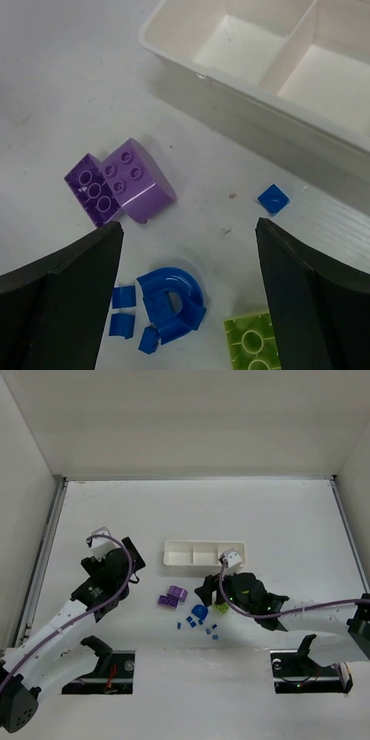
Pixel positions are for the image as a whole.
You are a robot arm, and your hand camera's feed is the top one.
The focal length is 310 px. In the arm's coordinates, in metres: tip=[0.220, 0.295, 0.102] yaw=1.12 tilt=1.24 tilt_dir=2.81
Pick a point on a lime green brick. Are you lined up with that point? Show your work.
Lime green brick: at (253, 343)
Going straight down, the gripper lands at: (230, 248)
Gap right in the image ~ 0.017 m
Gap up in the image ~ -0.060 m
Image right, in the arm's axes = (cos(yaw), sin(yaw)) = (cos(1.12), sin(1.12)) = (0.436, 0.900)
Image up, in the arm's axes = (-sin(yaw), cos(yaw)) = (-0.900, 0.436)
Move = gap right * image right + gap up * image up = 0.017 * (0.436, 0.900) + (-0.060) * (-0.900, 0.436) = (0.061, -0.011) m
Target = tip + move = (0.220, 0.295) + (0.061, -0.011) = (0.281, 0.284) m
Length of the move = sqrt(0.061**2 + (-0.011)**2) = 0.062 m
Lined up (within 0.02 m)? 0.062 >= 0.02, so no
